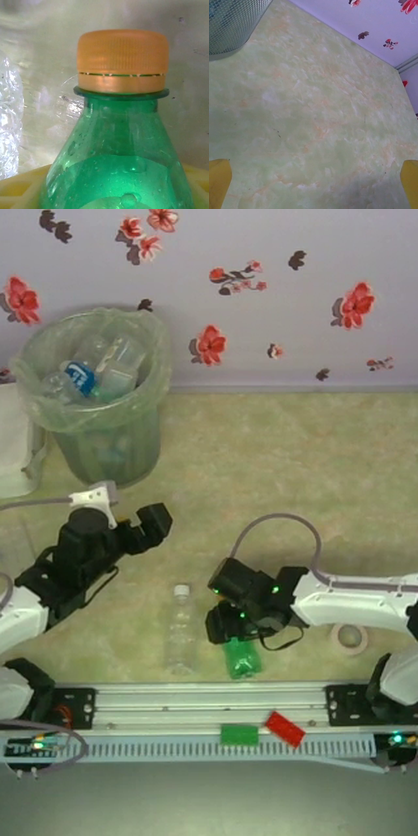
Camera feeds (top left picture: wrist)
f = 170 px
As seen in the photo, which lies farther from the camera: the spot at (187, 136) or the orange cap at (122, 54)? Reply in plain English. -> Of the spot at (187, 136) and the orange cap at (122, 54), the one farther from the camera is the spot at (187, 136).
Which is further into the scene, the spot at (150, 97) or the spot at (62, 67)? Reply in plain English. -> In terms of distance to the camera, between the spot at (150, 97) and the spot at (62, 67) the larger belongs to the spot at (62, 67).
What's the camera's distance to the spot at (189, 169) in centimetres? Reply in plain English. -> The distance from the camera to the spot at (189, 169) is 7.8 cm.
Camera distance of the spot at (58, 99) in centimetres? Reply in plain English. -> The z-distance from the camera to the spot at (58, 99) is 10.5 cm.
